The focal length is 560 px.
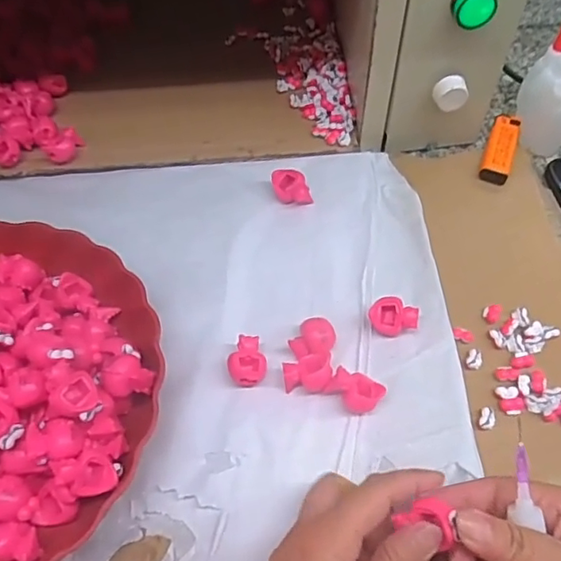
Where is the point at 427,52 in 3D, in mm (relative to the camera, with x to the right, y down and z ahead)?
(110, -172, 420)

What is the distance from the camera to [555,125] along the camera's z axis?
0.481 m

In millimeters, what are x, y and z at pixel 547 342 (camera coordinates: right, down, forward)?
(184, 42, 384)

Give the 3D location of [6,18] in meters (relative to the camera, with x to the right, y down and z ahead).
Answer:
(-0.271, -0.259, 0.554)

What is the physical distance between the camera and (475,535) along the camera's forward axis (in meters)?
0.259

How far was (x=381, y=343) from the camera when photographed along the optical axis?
0.384 m

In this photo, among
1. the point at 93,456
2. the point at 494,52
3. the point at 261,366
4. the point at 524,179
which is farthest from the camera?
the point at 524,179

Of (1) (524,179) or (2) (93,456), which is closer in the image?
(2) (93,456)

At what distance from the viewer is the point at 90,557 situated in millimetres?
319

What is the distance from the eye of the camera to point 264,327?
0.395 metres

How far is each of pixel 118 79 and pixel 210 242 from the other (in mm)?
215

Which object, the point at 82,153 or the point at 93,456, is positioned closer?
the point at 93,456

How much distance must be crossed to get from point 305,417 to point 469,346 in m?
0.124

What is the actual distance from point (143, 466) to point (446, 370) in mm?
202

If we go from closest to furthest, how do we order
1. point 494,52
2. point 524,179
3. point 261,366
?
point 261,366, point 494,52, point 524,179

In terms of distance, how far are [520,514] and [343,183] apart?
0.277m

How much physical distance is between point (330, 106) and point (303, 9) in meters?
0.157

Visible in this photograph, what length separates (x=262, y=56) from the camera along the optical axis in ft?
1.810

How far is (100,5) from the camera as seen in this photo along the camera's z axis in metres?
0.588

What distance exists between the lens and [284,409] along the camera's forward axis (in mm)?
364

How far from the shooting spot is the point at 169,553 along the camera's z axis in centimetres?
32.1

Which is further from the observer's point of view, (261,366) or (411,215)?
(411,215)

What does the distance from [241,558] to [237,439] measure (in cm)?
6.8
